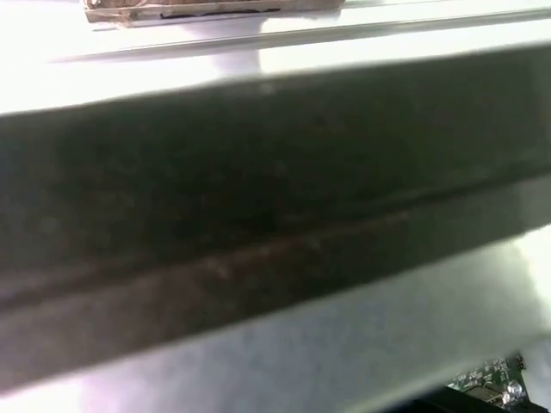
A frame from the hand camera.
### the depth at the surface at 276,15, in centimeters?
around 21.5 centimeters

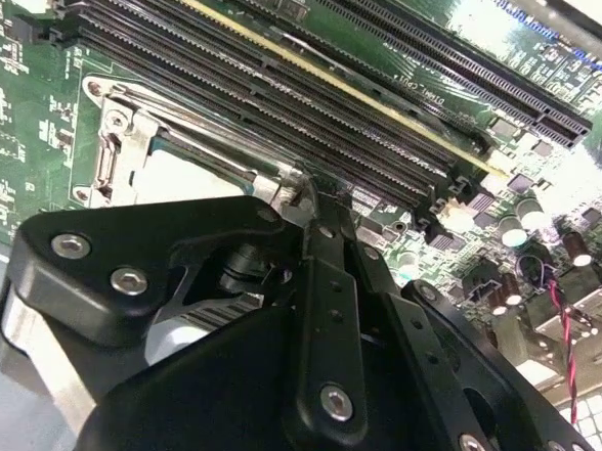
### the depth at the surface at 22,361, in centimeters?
around 7.4 centimeters

